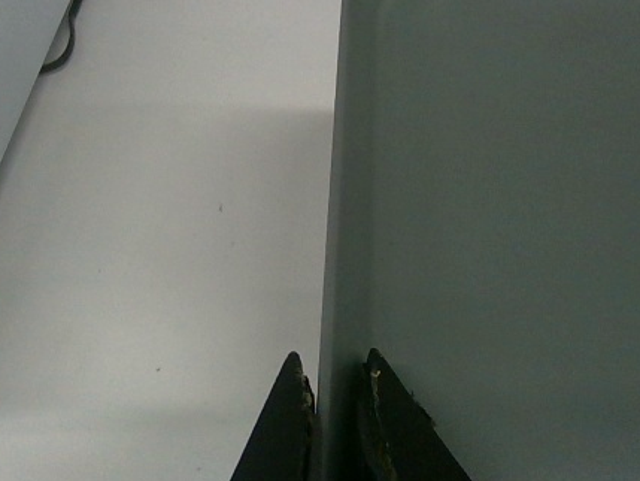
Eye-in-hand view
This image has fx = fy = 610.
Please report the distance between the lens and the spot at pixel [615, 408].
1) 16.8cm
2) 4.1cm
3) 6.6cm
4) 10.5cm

4

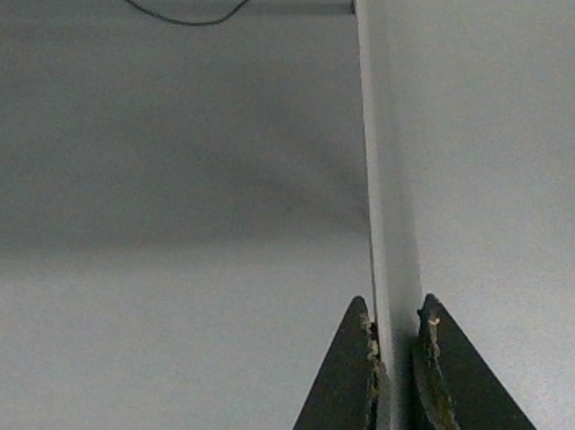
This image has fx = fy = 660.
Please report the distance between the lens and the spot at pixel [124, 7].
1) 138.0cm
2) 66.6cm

1

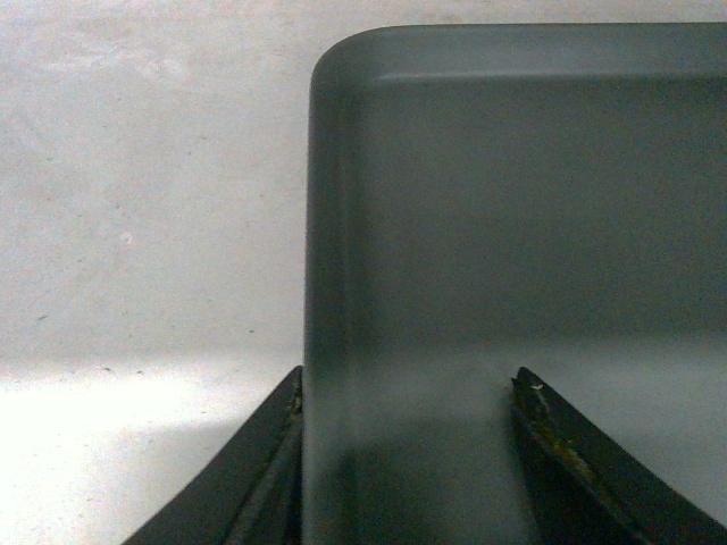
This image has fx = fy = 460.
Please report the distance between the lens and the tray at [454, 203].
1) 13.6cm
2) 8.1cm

1

